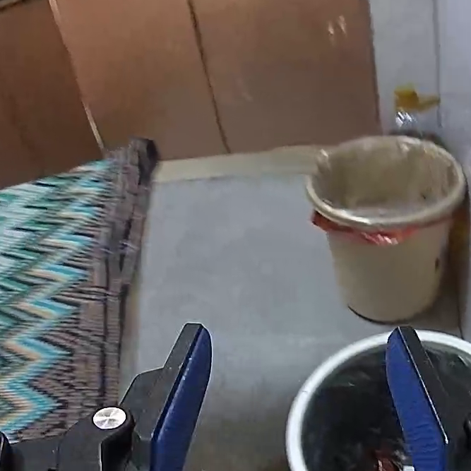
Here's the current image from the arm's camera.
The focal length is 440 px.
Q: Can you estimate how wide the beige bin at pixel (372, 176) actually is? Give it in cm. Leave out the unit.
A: 23.4
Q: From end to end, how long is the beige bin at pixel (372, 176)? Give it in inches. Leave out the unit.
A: 13.9
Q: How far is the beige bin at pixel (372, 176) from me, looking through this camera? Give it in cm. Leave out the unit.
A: 86.5
